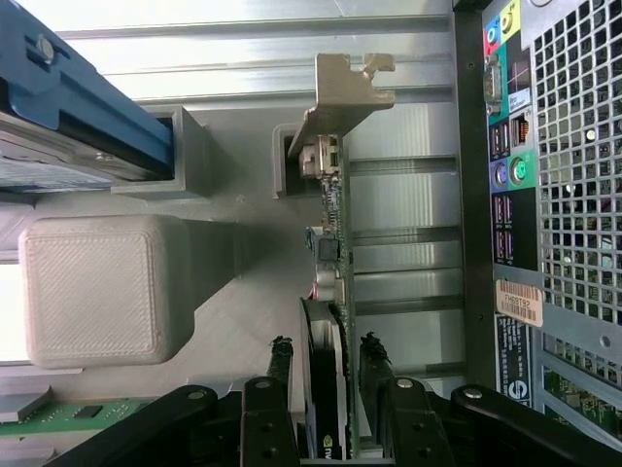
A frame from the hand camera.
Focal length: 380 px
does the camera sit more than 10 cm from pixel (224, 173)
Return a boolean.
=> True
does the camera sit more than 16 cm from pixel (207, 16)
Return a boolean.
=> True
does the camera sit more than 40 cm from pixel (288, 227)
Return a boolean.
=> False
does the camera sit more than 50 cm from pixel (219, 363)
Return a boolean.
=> False
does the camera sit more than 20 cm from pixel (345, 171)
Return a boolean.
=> False
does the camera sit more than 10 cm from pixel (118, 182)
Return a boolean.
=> True
